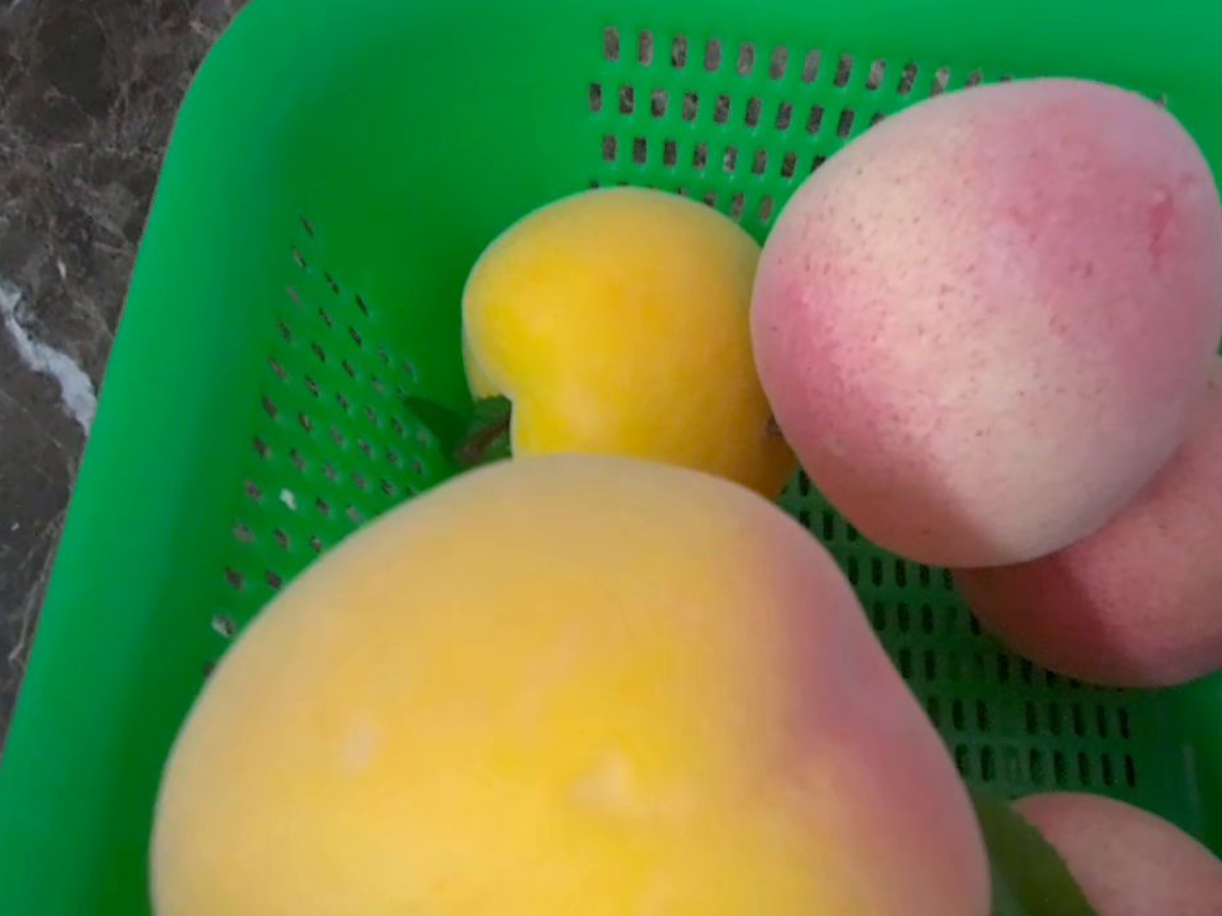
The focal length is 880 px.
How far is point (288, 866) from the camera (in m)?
0.068
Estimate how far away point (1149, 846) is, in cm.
16.1
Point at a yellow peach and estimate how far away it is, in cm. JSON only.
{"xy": [577, 883], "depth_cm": 6.4}
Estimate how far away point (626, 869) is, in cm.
6.5
